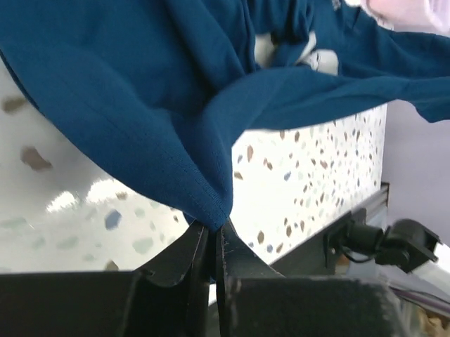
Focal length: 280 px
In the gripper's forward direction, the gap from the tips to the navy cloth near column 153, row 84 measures 4.9 in.
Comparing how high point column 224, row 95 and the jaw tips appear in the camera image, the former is higher.
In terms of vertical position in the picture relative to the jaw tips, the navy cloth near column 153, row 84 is further up.
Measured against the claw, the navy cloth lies left.
